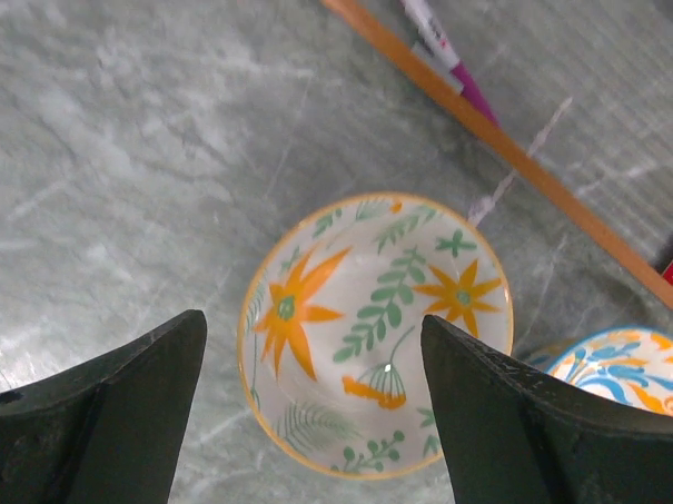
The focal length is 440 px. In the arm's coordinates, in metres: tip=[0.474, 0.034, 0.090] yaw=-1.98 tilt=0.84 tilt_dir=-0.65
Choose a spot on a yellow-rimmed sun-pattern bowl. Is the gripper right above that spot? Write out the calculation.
Yellow-rimmed sun-pattern bowl: at (340, 297)
Going straight down, the gripper lands at: (288, 302)
Gap right in the picture ≈ 0.028 m
Gap up in the picture ≈ 0.001 m
Picture right, in the arm's axes = (cos(yaw), sin(yaw)) = (cos(-1.98), sin(-1.98)) = (-0.398, -0.917)
Picture up, in the arm's axes = (-sin(yaw), cos(yaw)) = (0.917, -0.398)
Move = gap right × picture right + gap up × picture up = 0.028 × (-0.398, -0.917) + 0.001 × (0.917, -0.398) = (-0.010, -0.026) m
New position = tip + move = (0.474, 0.034) + (-0.010, -0.026) = (0.464, 0.008) m
Length of the move = √((-0.010)² + (-0.026)²) = 0.028 m
Lined up (within 0.02 m)? 0.028 ≥ 0.02, so no
